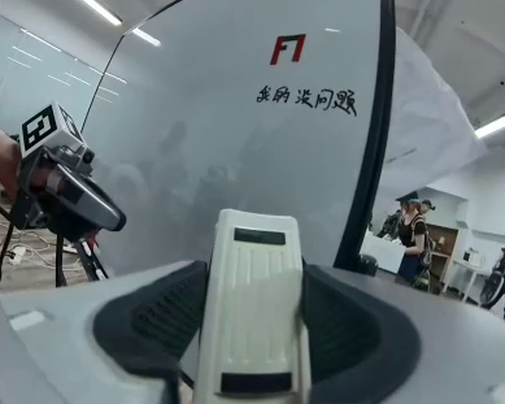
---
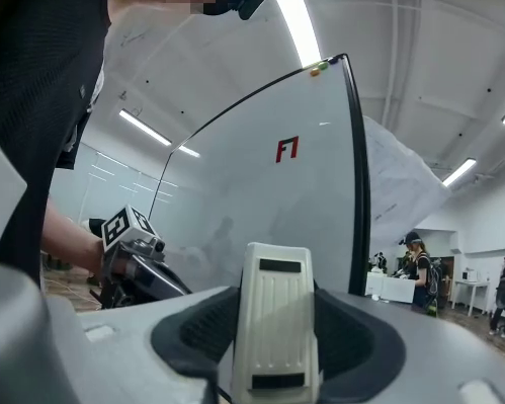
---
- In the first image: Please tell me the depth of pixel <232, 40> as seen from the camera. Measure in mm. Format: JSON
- {"estimate_mm": 291}
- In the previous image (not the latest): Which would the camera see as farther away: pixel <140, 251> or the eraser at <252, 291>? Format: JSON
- {"estimate": "pixel <140, 251>"}
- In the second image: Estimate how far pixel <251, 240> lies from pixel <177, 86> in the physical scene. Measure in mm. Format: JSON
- {"estimate_mm": 3364}
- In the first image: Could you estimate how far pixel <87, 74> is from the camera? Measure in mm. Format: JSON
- {"estimate_mm": 2540}
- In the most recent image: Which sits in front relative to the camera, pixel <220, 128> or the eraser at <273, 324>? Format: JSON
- {"estimate": "eraser at <273, 324>"}
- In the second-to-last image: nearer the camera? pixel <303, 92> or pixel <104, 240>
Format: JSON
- {"estimate": "pixel <303, 92>"}
